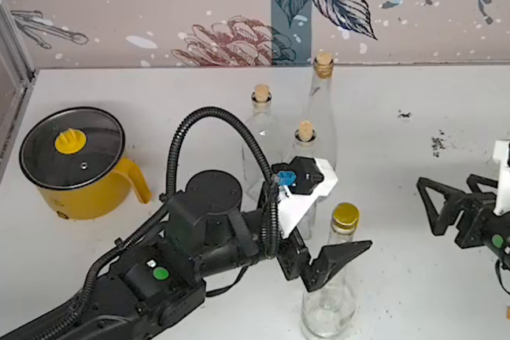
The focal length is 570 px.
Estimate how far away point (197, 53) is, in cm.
124.8
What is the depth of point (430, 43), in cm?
122.4
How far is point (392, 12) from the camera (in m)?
1.181
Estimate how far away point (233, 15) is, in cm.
118.6
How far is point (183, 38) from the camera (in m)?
1.220
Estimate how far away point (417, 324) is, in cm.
87.9
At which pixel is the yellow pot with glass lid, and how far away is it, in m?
(78, 169), 0.921 m
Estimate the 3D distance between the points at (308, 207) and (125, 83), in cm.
73.3
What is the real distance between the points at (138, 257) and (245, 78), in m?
0.723
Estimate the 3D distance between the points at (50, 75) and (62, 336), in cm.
86.0
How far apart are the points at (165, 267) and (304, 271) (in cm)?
16.1
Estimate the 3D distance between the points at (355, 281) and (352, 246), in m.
0.206
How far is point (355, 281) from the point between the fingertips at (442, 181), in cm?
18.9
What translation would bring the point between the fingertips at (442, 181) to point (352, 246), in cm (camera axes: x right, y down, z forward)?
-14.9, 5.5, -15.7
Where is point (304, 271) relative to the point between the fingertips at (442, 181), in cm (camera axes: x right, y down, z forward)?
-20.1, 8.5, -14.6
